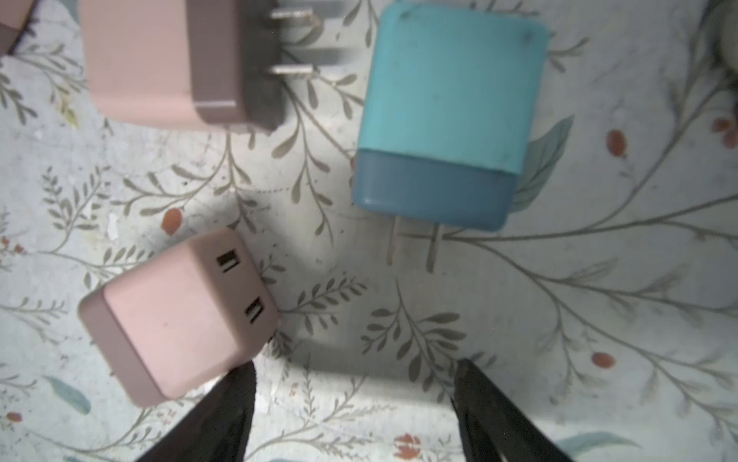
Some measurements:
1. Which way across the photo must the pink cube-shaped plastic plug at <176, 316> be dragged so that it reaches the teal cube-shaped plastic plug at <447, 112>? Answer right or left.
Right
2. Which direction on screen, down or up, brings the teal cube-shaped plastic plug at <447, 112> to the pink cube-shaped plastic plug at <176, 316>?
Down
